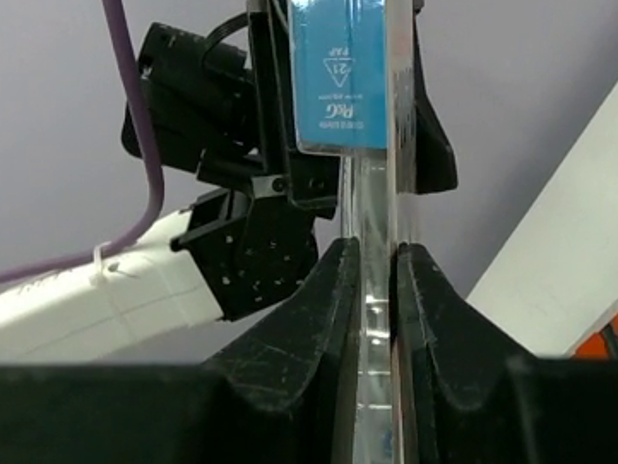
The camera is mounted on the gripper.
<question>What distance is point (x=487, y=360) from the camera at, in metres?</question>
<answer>0.081 m or so.</answer>
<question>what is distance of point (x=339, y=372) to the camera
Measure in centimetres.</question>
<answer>Close to 8.4 cm.</answer>
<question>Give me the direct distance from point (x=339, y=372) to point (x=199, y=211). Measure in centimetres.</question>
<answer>It's about 33.4 cm.</answer>
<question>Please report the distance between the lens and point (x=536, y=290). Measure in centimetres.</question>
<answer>Close to 63.1 cm.</answer>
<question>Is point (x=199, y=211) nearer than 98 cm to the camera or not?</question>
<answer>yep</answer>
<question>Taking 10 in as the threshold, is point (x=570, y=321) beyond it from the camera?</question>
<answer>yep</answer>
